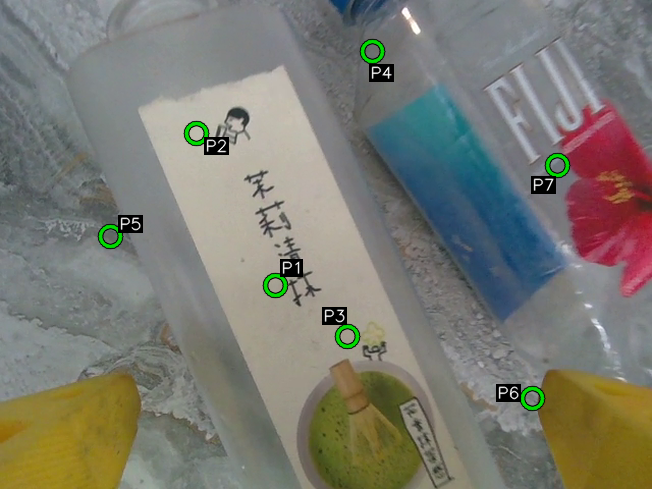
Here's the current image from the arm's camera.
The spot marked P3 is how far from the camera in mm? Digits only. 84
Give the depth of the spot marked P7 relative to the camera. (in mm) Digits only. 107
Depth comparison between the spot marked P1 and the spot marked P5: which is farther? spot marked P5
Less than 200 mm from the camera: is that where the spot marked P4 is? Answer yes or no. yes
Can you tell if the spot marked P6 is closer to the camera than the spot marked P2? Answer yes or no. no
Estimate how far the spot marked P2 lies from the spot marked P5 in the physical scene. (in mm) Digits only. 69
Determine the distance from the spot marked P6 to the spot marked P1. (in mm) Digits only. 125
